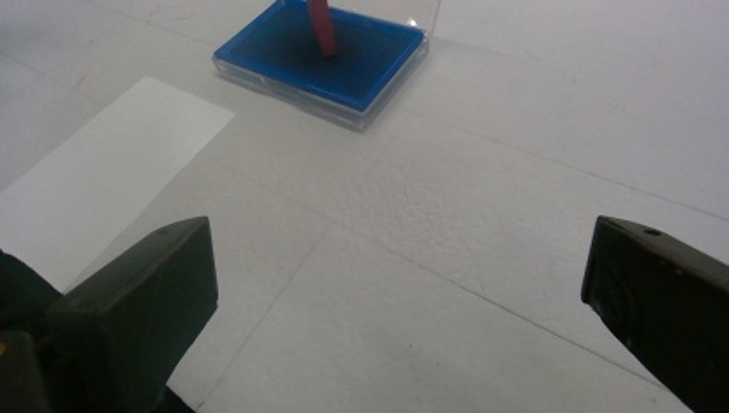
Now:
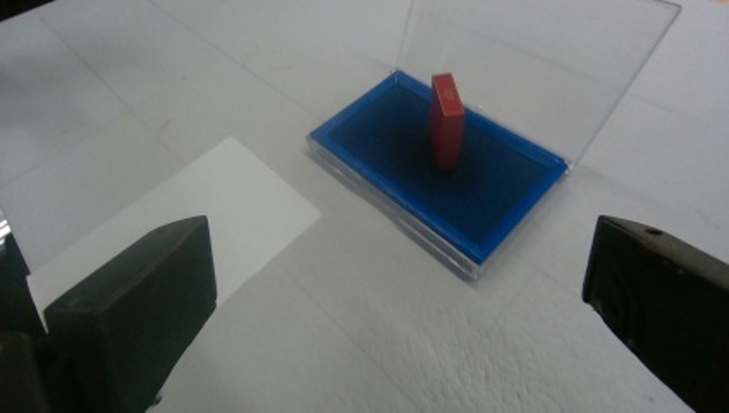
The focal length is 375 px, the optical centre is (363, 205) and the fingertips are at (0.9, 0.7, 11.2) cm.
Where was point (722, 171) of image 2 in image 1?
[542, 23]
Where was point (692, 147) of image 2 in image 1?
[520, 12]
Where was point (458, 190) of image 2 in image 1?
[340, 66]
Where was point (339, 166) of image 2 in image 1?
[245, 76]
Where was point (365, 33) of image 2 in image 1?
out of view
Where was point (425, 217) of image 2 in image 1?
[318, 89]
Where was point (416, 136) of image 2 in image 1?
[304, 38]
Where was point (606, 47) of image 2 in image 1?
out of view
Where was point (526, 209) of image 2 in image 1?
[396, 68]
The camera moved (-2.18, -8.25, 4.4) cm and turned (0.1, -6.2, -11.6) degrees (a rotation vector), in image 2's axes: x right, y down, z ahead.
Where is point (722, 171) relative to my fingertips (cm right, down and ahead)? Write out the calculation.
Same point in image 1: (542, 23)
Lens distortion: small
Without the rotation = (542, 23) rotated by (-0.1, 6.2, 11.6) degrees = (630, 58)
Parallax in y = 58 - 171 = -113 px
Pixels from centre = 58 - 205 = -147 px
Depth = (focal length * move down - pixels from centre * move ahead) / parallax = (375 * (-8.25) - (-147) * 4.4) / (-113) = (-3093.75 - (-646.8)) / (-113) = -2446.95 / (-113) = 21.7 cm
Right of the camera ≈ 21.0 cm
Down from the camera ≈ -2.0 cm
Offset = (right, down, depth) - fingertips = (21.0, -2.0, 21.7) - (0.9, 0.7, 11.2) = (20.1, -2.7, 10.5) cm
Would closing now pinch that exact spot? no
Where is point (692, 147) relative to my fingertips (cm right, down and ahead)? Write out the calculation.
Same point in image 1: (520, 12)
Lens distortion: small
Without the rotation = (520, 12) rotated by (-0.1, 6.2, 11.6) degrees = (608, 43)
Parallax in y = 43 - 147 = -104 px
Pixels from centre = 43 - 205 = -162 px
Depth = (focal length * move down - pixels from centre * move ahead) / parallax = (375 * (-8.25) - (-162) * 4.4) / (-104) = (-3093.75 - (-712.8)) / (-104) = -2380.95 / (-104) = 22.9 cm
Right of the camera ≈ 20.3 cm
Down from the camera ≈ -3.6 cm
Offset = (right, down, depth) - fingertips = (20.3, -3.6, 22.9) - (0.9, 0.7, 11.2) = (19.4, -4.3, 11.7) cm
Would closing now pinch that exact spot? no
